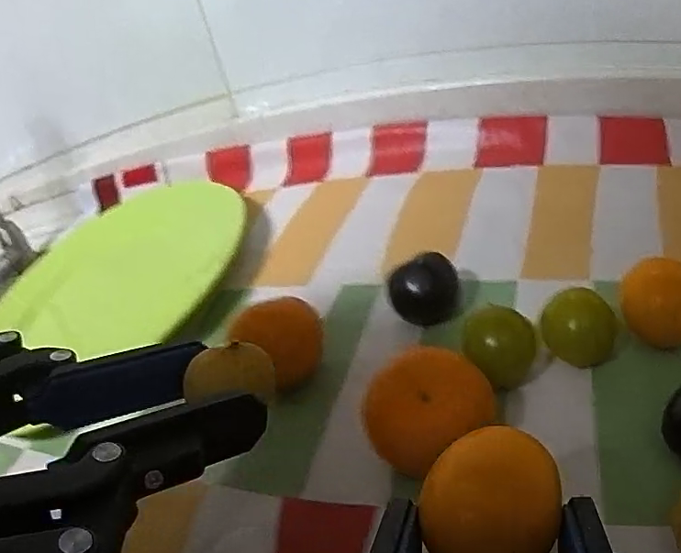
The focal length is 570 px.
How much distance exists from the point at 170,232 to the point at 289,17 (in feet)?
0.54

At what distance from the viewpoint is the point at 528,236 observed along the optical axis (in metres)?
0.26

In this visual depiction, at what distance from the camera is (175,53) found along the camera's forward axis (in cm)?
40.5

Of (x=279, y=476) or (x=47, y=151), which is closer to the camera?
(x=279, y=476)

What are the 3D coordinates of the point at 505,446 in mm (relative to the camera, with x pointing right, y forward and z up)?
(33, 108, -35)

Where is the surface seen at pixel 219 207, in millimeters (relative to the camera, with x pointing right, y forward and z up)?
(-77, 352, 44)

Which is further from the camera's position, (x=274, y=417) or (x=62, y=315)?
(x=62, y=315)

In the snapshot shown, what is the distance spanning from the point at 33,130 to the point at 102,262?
22.7 cm

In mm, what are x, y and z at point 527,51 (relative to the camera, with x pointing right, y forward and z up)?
(108, 324, 145)

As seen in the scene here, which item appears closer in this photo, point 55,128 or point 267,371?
point 267,371

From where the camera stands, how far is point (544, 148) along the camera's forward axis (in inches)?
12.70

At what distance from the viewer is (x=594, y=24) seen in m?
0.30

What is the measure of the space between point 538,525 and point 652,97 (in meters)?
0.30

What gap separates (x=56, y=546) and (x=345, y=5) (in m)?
0.35

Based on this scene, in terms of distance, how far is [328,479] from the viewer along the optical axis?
0.19 m

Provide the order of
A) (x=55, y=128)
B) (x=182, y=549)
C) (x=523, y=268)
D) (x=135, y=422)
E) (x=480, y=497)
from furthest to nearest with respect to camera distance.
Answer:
(x=55, y=128)
(x=523, y=268)
(x=182, y=549)
(x=135, y=422)
(x=480, y=497)

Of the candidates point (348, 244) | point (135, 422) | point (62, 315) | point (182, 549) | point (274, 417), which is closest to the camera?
point (135, 422)

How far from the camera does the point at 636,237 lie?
0.785ft

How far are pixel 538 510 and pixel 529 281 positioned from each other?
0.15m

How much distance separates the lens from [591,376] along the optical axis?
18.6cm

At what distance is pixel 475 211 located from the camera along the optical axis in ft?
0.97

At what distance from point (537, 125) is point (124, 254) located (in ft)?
0.94

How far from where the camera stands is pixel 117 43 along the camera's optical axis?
0.41 meters
